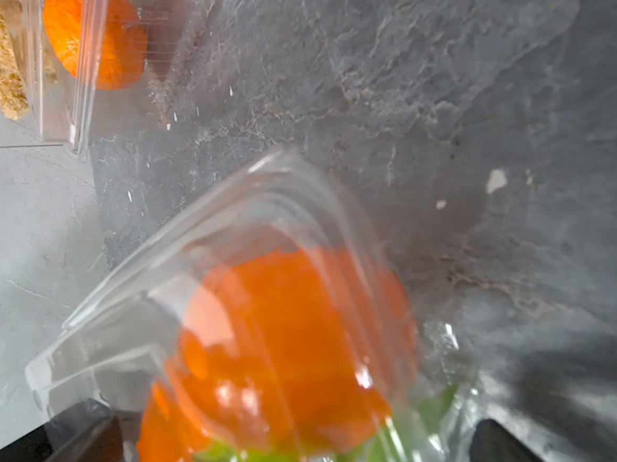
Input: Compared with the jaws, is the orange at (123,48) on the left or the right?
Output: In this image, the orange at (123,48) sits on the gripper's left.
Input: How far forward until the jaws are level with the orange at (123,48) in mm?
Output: The fingertips would come level with the orange at (123,48) after a forward move of 186 millimetres.
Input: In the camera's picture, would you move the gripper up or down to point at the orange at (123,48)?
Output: Seen from the hand camera, aiming at the orange at (123,48) calls for a shift up.
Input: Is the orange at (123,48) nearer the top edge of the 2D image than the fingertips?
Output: Yes.
